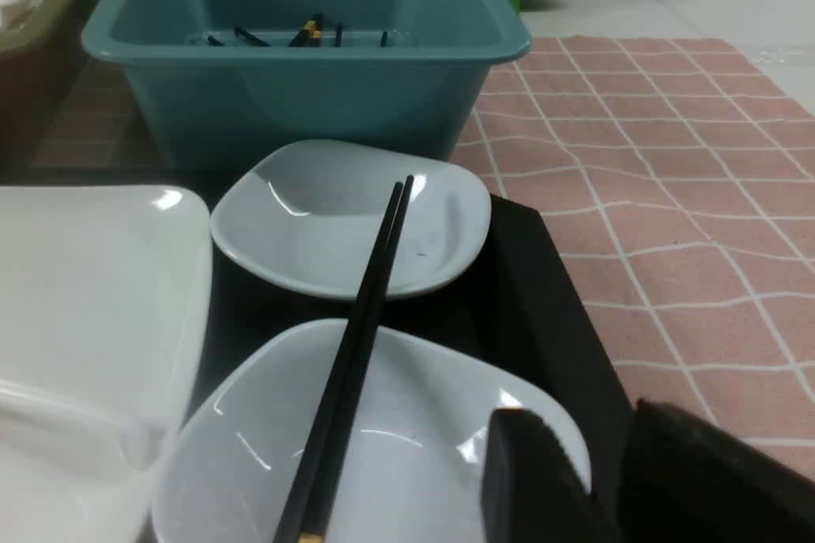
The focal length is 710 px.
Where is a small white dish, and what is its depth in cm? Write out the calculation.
Position in the image: (297, 216)
Edge pixels: (222, 197), (479, 249)
Size in the image = sqrt((479 - 222)**2 + (249 - 197)**2) = 262 px
True size ~ 13.3 cm
Depth = focal length * true size / size in the image = 710 * 13.3 / 262 = 36.0 cm
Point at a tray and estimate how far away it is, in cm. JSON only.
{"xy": [508, 315], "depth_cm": 31.6}
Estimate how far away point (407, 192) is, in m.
0.390
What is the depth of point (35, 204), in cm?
39.2
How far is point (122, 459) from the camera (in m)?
0.269
